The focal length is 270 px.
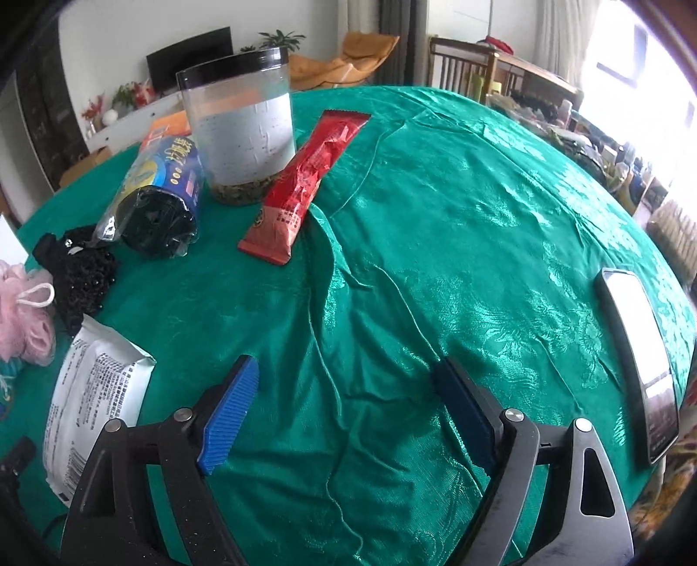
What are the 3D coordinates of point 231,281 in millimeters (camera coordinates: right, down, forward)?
(-65, -4, 144)

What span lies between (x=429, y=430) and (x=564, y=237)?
18.9 cm

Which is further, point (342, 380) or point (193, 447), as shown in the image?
point (342, 380)

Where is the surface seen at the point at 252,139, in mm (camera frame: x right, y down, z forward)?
(-63, -100, 152)

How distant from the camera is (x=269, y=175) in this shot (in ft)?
0.58

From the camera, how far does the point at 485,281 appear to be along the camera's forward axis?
0.454 ft

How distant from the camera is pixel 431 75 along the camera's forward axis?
1.68 m

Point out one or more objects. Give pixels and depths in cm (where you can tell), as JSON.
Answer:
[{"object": "phone", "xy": [636, 370]}, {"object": "red sachet", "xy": [309, 183], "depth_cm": 17.0}]

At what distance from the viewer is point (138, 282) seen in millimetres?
146

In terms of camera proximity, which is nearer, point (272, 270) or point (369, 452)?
point (369, 452)

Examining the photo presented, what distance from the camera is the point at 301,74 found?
4.718ft

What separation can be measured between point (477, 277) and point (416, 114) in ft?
0.99

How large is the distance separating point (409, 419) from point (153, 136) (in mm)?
506

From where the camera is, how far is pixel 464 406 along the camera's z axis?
81mm

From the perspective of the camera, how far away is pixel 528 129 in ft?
1.73

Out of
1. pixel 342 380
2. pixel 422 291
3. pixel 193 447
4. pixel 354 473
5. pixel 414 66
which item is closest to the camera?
pixel 193 447

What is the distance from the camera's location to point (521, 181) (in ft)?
0.69

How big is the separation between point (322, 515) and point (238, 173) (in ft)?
0.67
